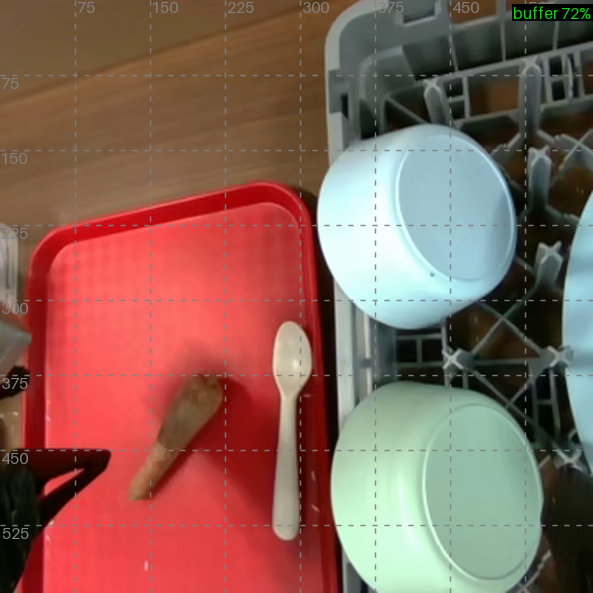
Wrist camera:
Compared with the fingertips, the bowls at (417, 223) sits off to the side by 6.3 cm to the right.
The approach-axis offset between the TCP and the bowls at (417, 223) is 18.9 cm.
